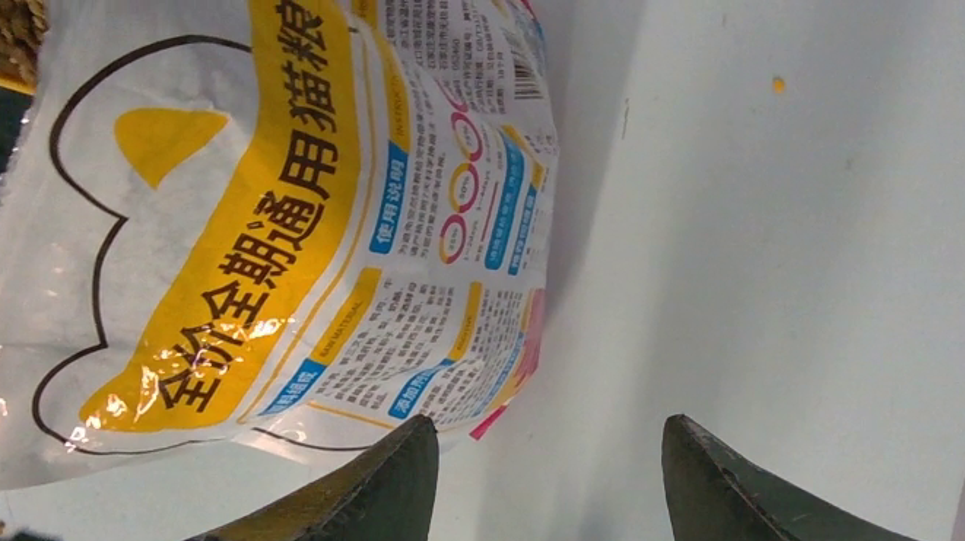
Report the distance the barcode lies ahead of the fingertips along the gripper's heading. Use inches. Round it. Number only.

8

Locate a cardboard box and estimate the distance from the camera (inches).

Not found.

